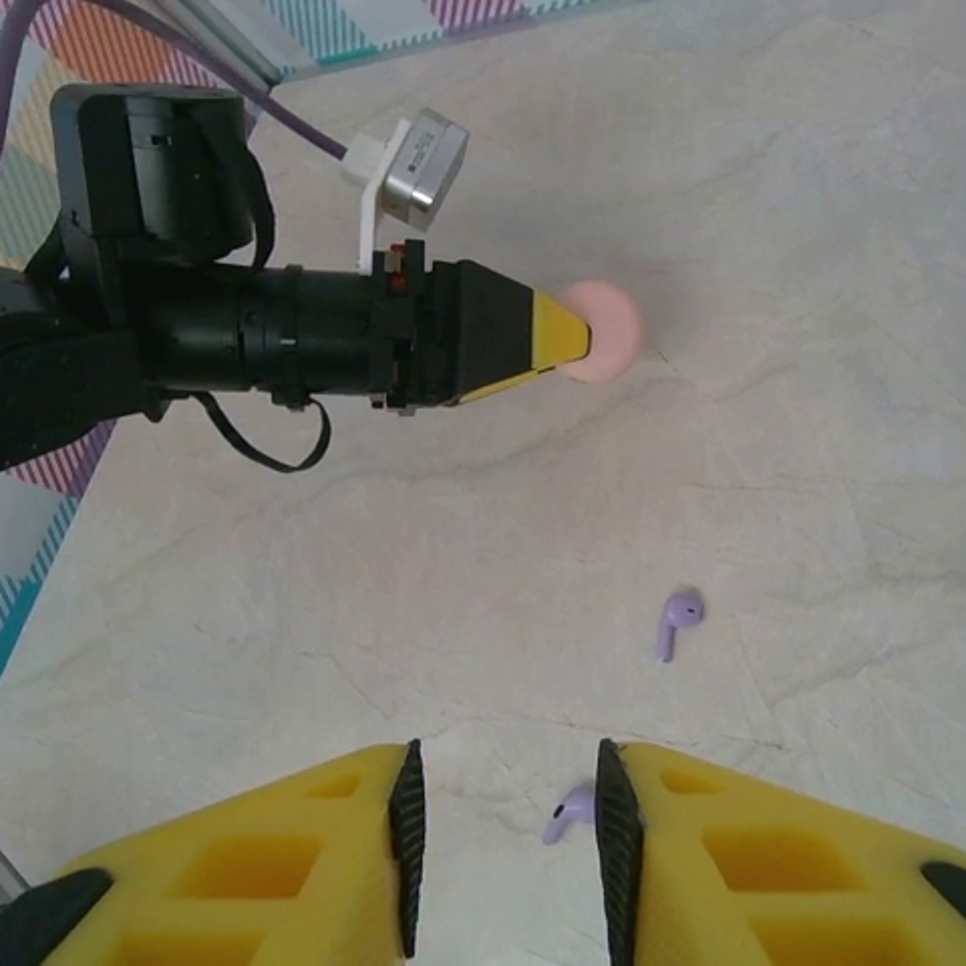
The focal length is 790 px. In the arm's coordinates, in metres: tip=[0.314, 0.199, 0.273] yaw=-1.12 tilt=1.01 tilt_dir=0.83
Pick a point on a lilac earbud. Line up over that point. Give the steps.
Lilac earbud: pixel (681, 612)
Where the gripper would land: (862, 838)
Offset right in the image ≈ -0.058 m
Offset up in the image ≈ 0.095 m
Image right, in the arm's axes = (cos(yaw), sin(yaw)) = (cos(-1.12), sin(-1.12)) = (0.436, -0.900)
Image up, in the arm's axes = (-sin(yaw), cos(yaw)) = (0.900, 0.436)
Move = offset right * image right + offset up * image up = -0.058 * (0.436, -0.900) + 0.095 * (0.900, 0.436) = (0.060, 0.094) m
Goal = tip + move = (0.314, 0.199) + (0.060, 0.094) = (0.374, 0.293) m
Length of the move = sqrt(0.060^2 + 0.094^2) = 0.112 m
Lined up already (within 0.02 m)? 0.112 >= 0.02, so no
